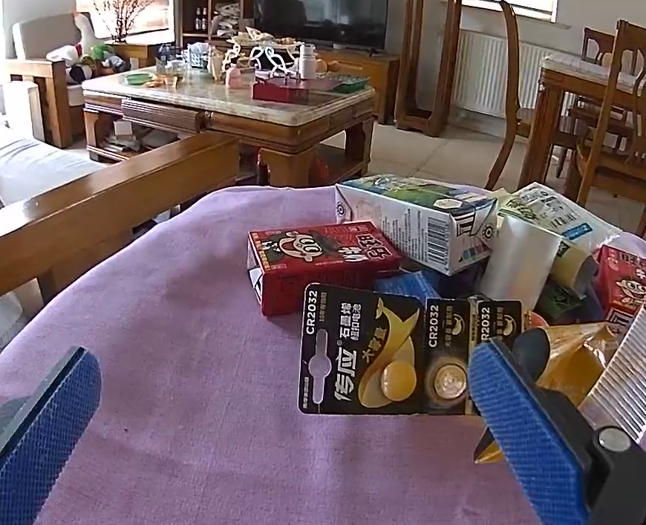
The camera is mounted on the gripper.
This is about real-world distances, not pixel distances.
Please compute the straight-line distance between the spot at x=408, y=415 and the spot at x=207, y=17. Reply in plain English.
Close to 436.8 cm.
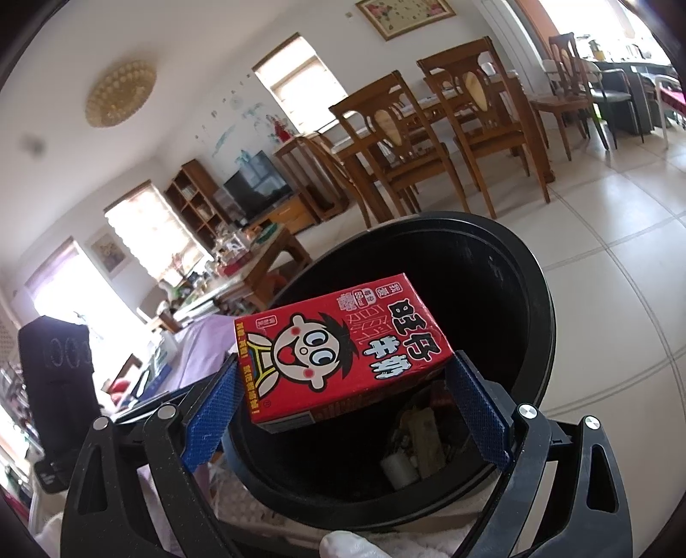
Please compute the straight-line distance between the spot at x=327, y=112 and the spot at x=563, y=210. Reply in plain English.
Close to 296.0 cm.
